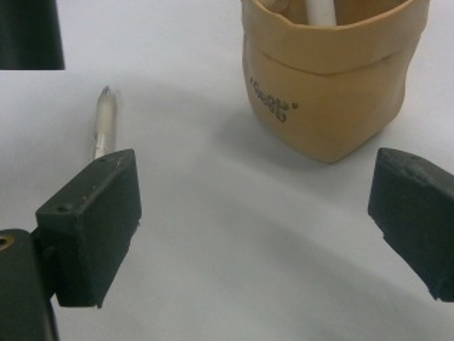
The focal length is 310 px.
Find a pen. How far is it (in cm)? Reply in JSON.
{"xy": [105, 103], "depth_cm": 21.8}
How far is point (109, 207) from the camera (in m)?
0.078
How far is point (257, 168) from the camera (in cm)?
17.1
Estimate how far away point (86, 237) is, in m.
0.067
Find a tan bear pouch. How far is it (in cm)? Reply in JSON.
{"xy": [325, 73], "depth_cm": 11.7}
